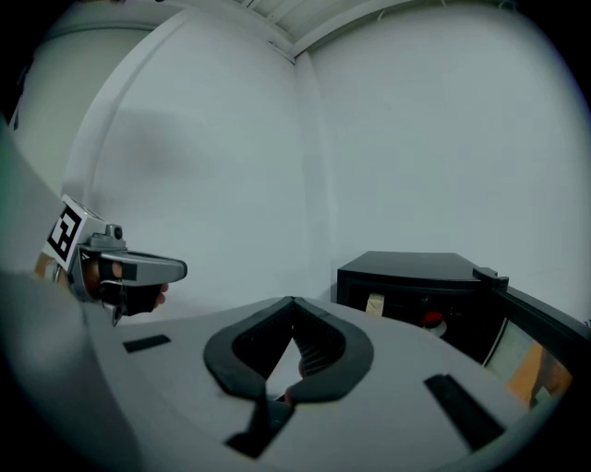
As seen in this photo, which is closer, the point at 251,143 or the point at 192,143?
the point at 192,143

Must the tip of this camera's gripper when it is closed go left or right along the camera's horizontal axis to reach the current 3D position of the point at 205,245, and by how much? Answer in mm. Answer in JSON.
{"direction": "left", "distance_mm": 296}

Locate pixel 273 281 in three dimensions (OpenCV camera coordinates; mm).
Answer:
(-101, 234, 629)

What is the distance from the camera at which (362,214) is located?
62.9 centimetres

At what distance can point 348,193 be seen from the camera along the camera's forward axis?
671mm

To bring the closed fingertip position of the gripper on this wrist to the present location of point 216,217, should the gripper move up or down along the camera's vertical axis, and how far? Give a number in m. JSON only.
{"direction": "up", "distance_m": 0.105}

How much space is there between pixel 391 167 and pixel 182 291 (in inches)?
37.04

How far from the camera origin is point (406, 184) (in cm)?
48.5

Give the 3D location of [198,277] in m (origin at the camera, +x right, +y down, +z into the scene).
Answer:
(-0.323, 0.153, 0.397)

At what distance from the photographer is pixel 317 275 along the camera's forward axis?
741 mm

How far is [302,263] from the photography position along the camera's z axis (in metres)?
0.771

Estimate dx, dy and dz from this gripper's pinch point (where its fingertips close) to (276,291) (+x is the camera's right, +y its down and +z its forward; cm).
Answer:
(-8.3, 23.5, 53.0)

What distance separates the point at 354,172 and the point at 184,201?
732 millimetres

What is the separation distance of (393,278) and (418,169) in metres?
0.507

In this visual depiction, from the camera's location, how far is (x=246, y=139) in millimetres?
525

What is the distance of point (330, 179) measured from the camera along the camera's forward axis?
71.3cm

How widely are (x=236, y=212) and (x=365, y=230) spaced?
0.573 metres

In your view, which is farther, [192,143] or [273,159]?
[273,159]

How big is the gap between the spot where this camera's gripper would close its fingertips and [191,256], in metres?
0.431

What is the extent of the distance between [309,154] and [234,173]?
0.472 metres

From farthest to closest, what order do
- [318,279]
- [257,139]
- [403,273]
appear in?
[318,279], [257,139], [403,273]

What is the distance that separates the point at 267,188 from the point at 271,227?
17.9cm

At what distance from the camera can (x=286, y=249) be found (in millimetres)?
691

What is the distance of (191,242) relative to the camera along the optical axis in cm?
38.8

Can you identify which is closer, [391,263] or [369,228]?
[391,263]

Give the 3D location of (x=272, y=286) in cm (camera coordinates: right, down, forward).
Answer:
(-10.5, 25.5, 62.3)

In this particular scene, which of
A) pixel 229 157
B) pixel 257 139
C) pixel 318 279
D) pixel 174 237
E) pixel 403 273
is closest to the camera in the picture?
pixel 403 273
